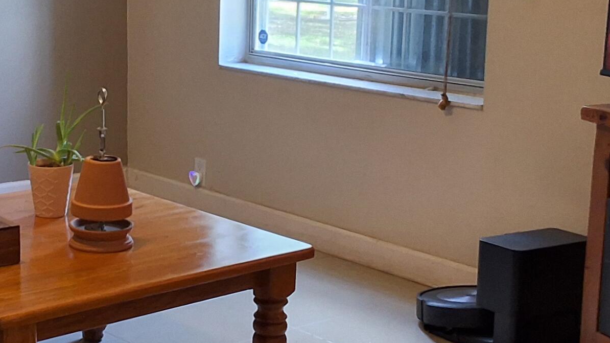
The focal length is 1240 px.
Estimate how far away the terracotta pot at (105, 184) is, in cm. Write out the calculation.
Edges: (107, 155), (106, 221)
Actual span ≈ 15.6 cm
Apparent span = √((107 − 106)² + (221 − 155)²) = 66 px
Depth = focal length × actual span ÷ apparent span = 1240 × 15.6 ÷ 66 = 293.1 cm
